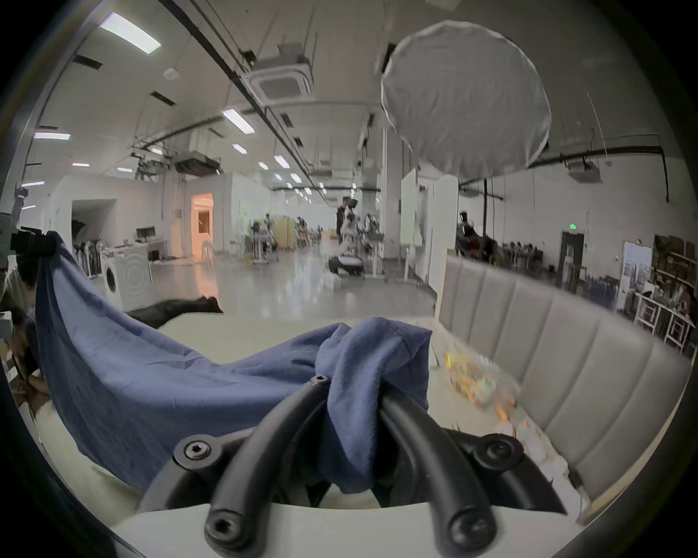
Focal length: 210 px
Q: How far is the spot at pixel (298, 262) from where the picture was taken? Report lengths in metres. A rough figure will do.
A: 5.48 m
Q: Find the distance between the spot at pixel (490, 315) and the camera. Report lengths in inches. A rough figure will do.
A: 24 in
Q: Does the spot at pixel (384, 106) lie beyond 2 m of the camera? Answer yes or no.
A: no
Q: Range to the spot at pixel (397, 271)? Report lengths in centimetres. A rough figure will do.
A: 469 cm
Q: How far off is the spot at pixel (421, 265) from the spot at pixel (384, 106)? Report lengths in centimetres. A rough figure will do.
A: 330 cm
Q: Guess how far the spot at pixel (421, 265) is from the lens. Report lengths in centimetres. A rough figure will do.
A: 383 cm
